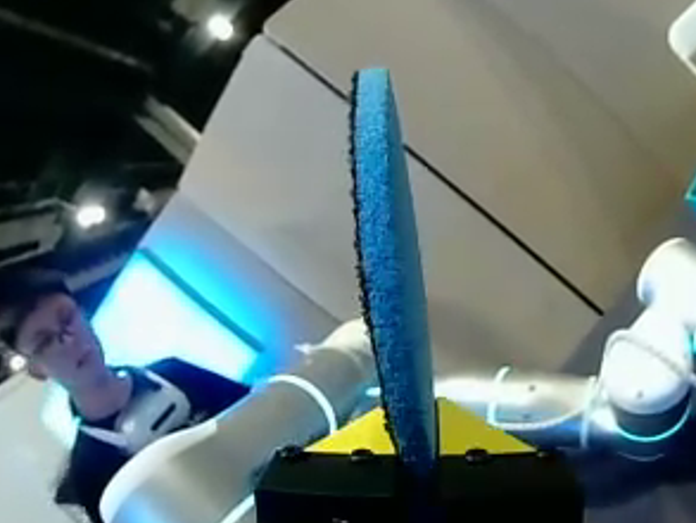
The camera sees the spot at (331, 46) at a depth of 1.57 meters.
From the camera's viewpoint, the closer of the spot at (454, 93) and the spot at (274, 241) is the spot at (454, 93).
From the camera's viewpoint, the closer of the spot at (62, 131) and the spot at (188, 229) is the spot at (188, 229).
